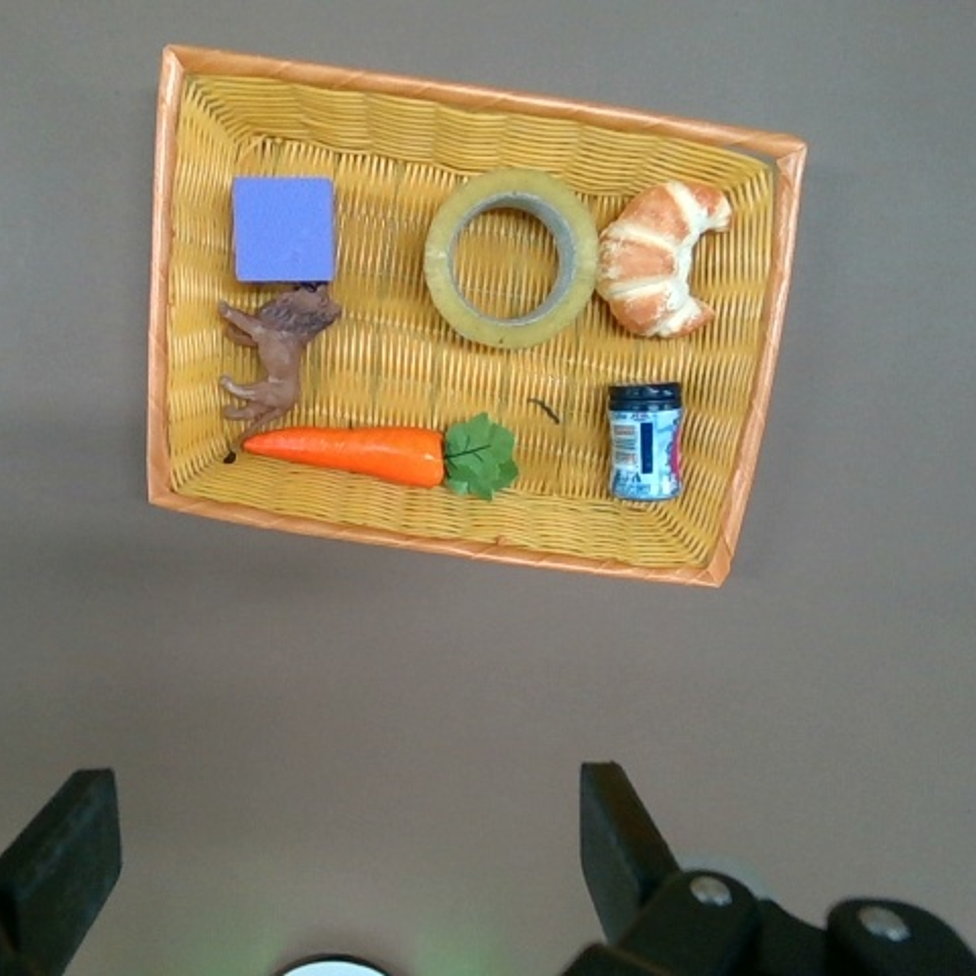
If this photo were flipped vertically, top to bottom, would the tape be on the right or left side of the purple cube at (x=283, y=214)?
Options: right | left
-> right
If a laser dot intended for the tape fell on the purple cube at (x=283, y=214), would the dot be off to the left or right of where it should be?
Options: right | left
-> left
